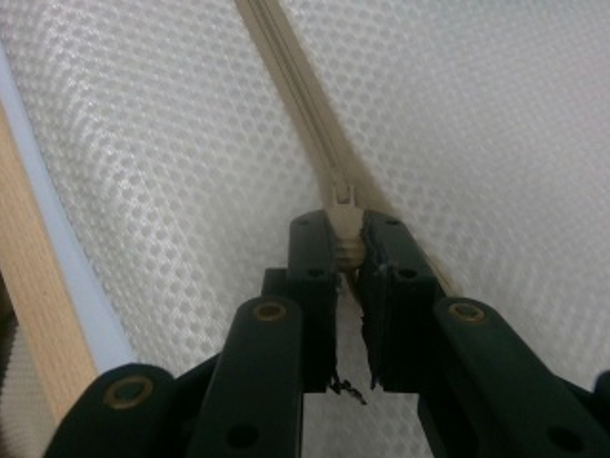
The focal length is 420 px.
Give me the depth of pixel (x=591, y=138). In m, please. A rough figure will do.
0.16
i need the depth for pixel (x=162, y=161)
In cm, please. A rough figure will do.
11
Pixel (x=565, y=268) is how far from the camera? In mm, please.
145
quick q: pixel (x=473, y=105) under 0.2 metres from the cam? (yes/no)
Yes.
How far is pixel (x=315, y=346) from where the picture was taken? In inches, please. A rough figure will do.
3
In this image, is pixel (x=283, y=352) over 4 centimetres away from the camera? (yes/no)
Yes.
